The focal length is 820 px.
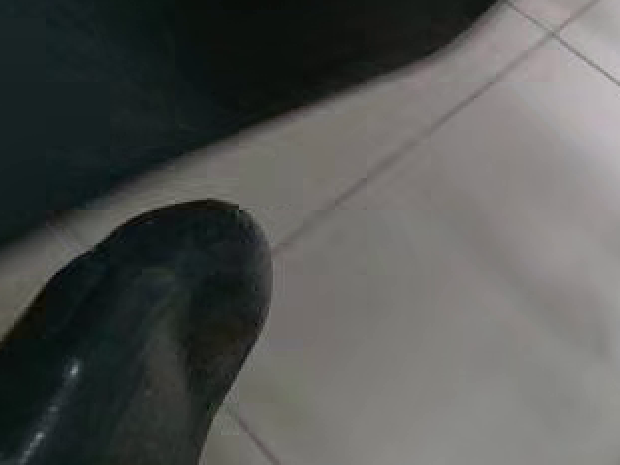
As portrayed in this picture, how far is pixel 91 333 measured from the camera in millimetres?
70

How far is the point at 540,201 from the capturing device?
80.9cm

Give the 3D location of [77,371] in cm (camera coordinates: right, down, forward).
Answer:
(-1.7, 1.0, 6.6)

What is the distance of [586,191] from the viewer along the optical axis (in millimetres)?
804

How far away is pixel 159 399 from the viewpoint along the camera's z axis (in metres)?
0.07

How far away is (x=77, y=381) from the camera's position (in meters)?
0.07

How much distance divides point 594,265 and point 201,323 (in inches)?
29.58

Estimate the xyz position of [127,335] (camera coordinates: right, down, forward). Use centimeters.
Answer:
(-1.5, 0.8, 7.1)

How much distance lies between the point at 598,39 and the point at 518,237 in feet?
0.88

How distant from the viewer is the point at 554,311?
0.77m

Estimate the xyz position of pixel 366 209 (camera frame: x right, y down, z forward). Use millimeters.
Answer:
(58, -24, 834)

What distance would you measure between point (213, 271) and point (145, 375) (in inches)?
0.73

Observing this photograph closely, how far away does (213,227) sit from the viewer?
0.09 m

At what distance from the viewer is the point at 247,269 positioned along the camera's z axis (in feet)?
0.31

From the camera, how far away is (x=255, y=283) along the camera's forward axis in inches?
3.91
